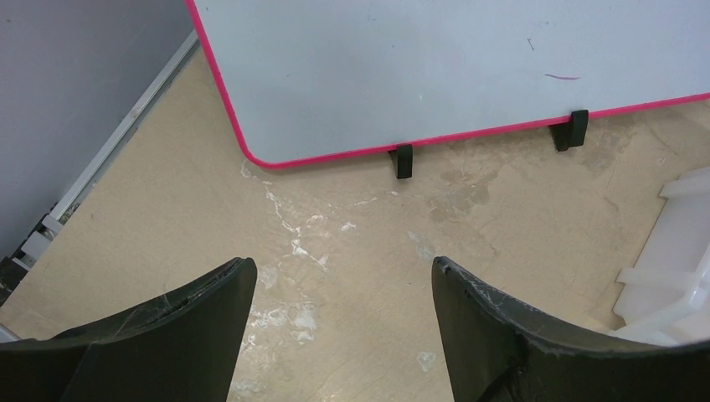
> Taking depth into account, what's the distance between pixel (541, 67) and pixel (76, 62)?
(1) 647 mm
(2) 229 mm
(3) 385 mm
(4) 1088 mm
3
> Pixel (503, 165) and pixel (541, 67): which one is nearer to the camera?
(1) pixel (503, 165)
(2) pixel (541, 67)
2
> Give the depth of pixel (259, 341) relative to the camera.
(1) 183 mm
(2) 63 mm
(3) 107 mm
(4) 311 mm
4
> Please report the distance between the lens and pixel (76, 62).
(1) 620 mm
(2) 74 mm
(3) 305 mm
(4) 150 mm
3
